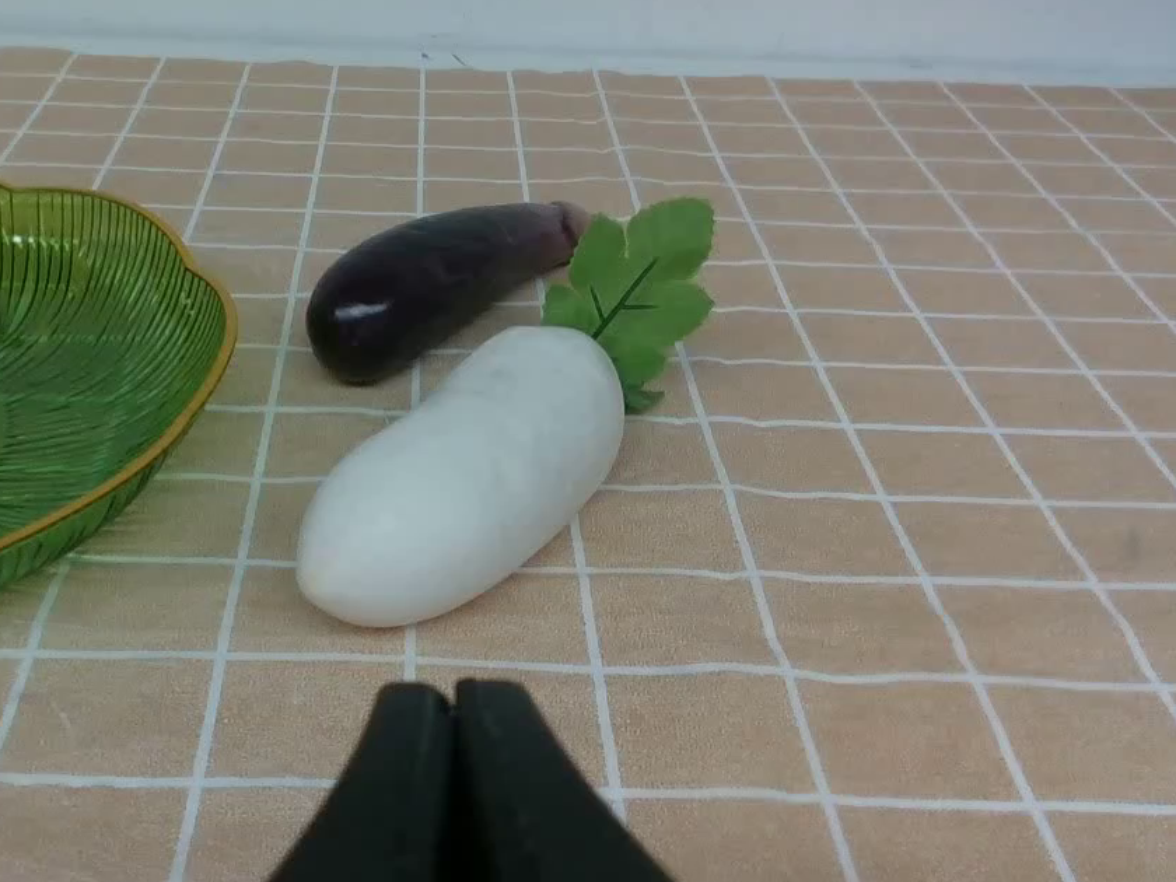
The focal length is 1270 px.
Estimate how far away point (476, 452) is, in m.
0.322
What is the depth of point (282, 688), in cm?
31.8
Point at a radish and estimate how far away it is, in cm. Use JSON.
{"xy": [455, 492], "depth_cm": 31.5}
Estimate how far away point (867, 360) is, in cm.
46.2
